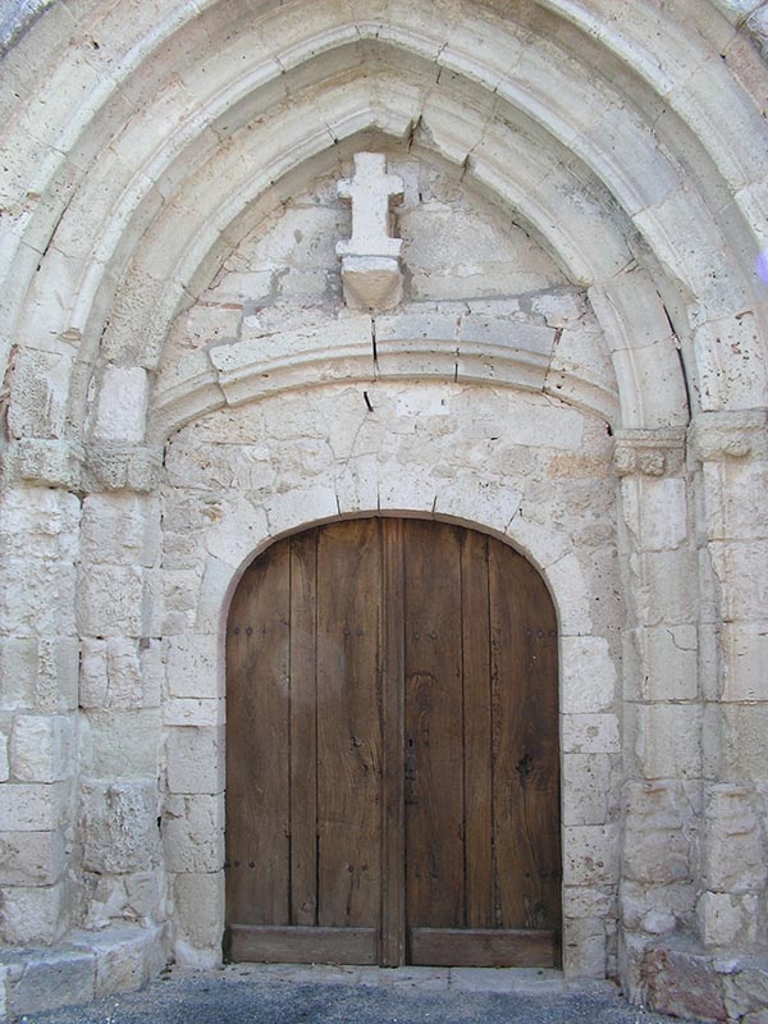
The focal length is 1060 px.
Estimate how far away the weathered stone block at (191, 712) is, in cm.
535.3
